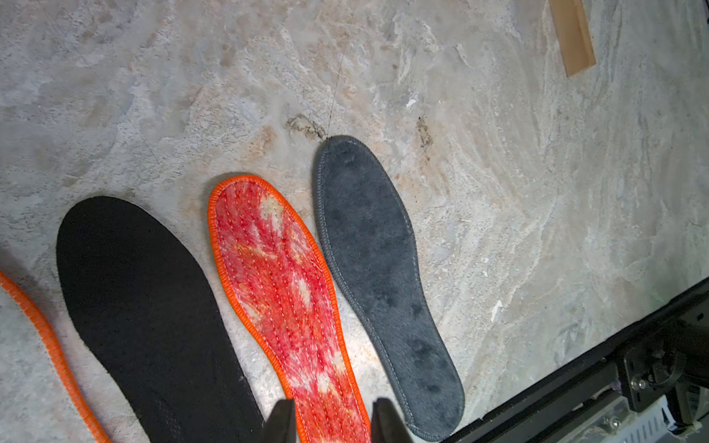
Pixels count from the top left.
What depth does the camera see the flat black insole seen at 147,315 at?
[A] 18.8 centimeters
[B] 12.6 centimeters
=> [A] 18.8 centimeters
What depth does the camera see the surface at 114,197 at?
[A] 35.6 centimeters
[B] 19.2 centimeters
=> [B] 19.2 centimeters
What depth does the camera see the red mottled insole seen at 288,301 at?
[A] 4.9 centimeters
[B] 22.5 centimeters
[C] 10.5 centimeters
[D] 48.2 centimeters
=> [B] 22.5 centimeters
What depth does the camera see the surface at 672,274 at?
[A] 42.2 centimeters
[B] 68.8 centimeters
[C] 25.9 centimeters
[D] 15.8 centimeters
=> [A] 42.2 centimeters
What depth does the camera see the dark grey insole seen at 376,269 at?
[A] 25.5 centimeters
[B] 46.1 centimeters
[C] 7.8 centimeters
[D] 14.1 centimeters
=> [A] 25.5 centimeters
What depth does the camera see the surface at 265,135 at?
[A] 15.4 centimeters
[B] 23.6 centimeters
=> [B] 23.6 centimeters
Where along the depth axis is the surface at 545,87, counting from the camera?
[A] 19.1 centimeters
[B] 36.1 centimeters
=> [B] 36.1 centimeters
Camera-to-surface at 273,30 range?
[A] 12.2 centimeters
[B] 34.9 centimeters
[C] 24.6 centimeters
[D] 17.3 centimeters
=> [C] 24.6 centimeters
